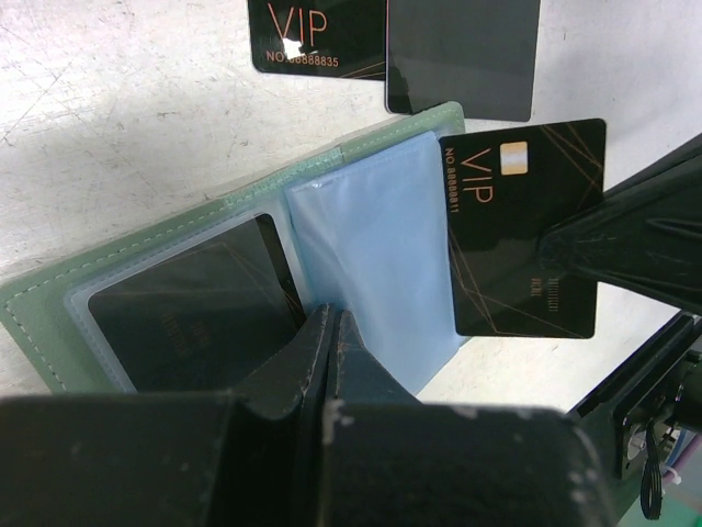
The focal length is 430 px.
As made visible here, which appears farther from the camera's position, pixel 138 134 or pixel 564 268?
pixel 564 268

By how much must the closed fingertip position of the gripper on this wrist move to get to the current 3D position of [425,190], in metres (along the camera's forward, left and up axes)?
(0.006, -0.032, 0.045)

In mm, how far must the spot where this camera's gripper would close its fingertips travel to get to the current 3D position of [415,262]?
36

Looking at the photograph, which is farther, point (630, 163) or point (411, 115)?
point (630, 163)

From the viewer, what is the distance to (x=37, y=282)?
0.103m

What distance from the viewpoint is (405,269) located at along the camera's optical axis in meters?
0.156

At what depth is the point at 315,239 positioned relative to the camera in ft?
0.446

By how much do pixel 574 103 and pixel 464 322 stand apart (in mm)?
128

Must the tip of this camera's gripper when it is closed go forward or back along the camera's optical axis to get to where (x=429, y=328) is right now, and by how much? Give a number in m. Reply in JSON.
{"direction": "forward", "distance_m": 0.020}

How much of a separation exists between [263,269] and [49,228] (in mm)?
55

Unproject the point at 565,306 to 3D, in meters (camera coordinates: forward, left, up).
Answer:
(0.162, -0.082, -0.014)

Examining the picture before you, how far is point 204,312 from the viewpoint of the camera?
12.2 cm

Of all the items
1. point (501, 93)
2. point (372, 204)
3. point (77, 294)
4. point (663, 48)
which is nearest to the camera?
point (77, 294)

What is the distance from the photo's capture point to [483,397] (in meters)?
0.220

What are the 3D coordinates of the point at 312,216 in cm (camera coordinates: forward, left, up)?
(13.3, 1.1, 1.6)

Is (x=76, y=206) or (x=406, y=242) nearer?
(x=76, y=206)

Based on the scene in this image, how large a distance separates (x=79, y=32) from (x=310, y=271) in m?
0.086

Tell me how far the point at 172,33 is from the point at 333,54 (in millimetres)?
49

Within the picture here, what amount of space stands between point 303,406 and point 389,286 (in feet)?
0.288

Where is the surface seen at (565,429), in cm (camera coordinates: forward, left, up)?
(3.2, -1.6, -1.2)

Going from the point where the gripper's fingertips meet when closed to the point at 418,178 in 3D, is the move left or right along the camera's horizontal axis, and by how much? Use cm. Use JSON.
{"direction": "right", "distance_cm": 3.0}

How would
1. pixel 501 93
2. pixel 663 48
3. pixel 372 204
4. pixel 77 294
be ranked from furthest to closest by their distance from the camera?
1. pixel 663 48
2. pixel 501 93
3. pixel 372 204
4. pixel 77 294

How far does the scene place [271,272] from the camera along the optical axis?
5.25 inches

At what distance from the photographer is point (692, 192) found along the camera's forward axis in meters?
0.123

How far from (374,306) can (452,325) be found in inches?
1.78

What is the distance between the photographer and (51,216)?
0.104 meters

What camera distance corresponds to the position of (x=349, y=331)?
11.9 centimetres
